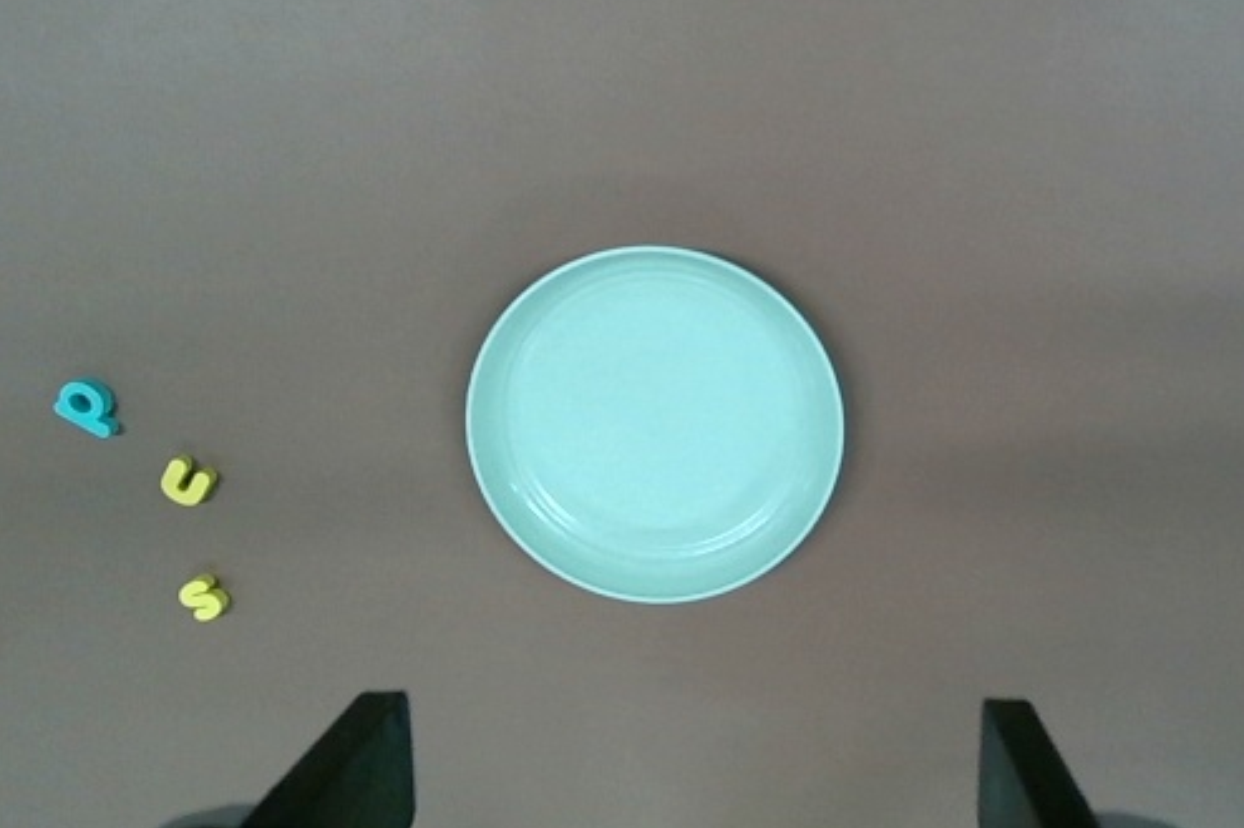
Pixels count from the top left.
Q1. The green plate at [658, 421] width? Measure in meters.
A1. roughly 0.199 meters

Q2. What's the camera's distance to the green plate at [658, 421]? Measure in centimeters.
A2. Estimated at 53.2 centimeters.

